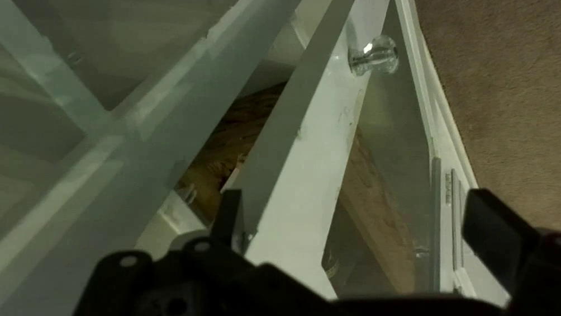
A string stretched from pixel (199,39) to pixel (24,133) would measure 11 cm.
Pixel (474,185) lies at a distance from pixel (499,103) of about 20 cm.
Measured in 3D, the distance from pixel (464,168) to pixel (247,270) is 89 cm.
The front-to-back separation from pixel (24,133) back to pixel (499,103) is 60 cm.
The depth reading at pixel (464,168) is 89 cm.
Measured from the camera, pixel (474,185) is 92 cm away.
